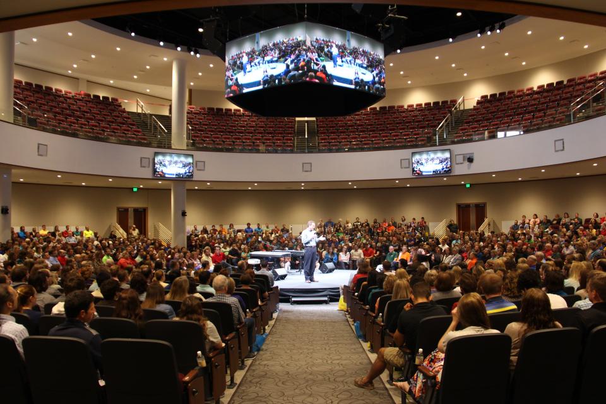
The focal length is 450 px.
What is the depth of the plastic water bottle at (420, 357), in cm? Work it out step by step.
Endpoints: (420, 348), (418, 365)
Physical size ~ 14.1 cm
Apparent size = sqrt((420 - 418)**2 + (365 - 348)**2) = 17 px
Distance = focal length * physical size / apparent size = 450 * 14.1 / 17 = 373.2 cm
